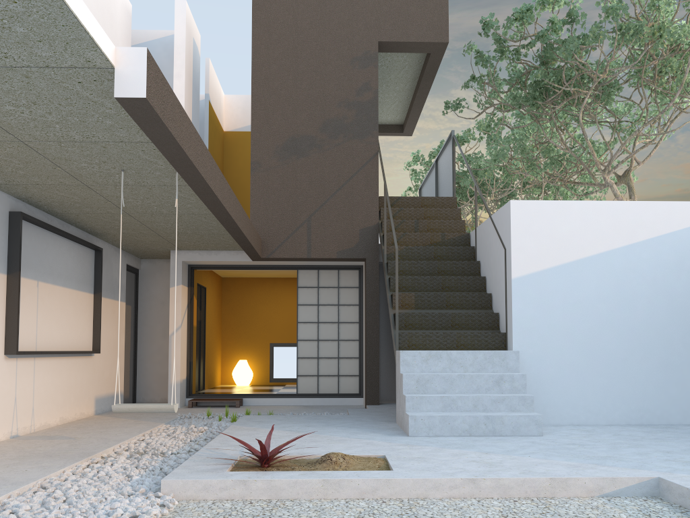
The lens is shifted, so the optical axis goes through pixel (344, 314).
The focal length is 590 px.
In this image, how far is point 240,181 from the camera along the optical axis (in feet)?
38.0

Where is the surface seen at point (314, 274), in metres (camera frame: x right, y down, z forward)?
(-0.45, -0.60, 8.83)

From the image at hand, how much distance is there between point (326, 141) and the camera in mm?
8148

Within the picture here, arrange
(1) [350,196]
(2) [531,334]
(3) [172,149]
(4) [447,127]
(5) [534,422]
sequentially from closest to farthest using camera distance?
(3) [172,149] → (5) [534,422] → (2) [531,334] → (1) [350,196] → (4) [447,127]

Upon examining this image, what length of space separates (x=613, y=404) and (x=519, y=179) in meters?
9.02

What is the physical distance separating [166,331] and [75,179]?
4441 mm

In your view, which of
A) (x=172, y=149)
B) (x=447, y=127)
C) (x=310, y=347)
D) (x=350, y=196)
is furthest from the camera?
(x=447, y=127)

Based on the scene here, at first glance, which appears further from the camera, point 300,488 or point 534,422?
point 534,422

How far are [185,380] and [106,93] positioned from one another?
5.81m

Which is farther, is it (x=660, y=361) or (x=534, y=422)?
(x=660, y=361)

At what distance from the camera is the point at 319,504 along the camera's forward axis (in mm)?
3273

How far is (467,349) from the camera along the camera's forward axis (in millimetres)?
6077

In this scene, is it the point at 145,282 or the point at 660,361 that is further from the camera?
the point at 145,282

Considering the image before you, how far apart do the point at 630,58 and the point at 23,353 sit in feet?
29.1

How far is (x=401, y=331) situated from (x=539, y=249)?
1.62 meters

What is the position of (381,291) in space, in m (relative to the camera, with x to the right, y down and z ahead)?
(0.51, -0.35, 8.48)

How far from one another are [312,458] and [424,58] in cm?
710

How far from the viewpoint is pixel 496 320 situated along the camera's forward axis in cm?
634

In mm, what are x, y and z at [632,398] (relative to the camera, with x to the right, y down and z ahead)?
(2858, 824, 5915)

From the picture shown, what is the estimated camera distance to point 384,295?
27.8 ft

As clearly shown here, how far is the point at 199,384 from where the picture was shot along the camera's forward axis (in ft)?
31.2

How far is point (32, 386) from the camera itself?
575cm

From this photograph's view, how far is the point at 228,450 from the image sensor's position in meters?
4.36
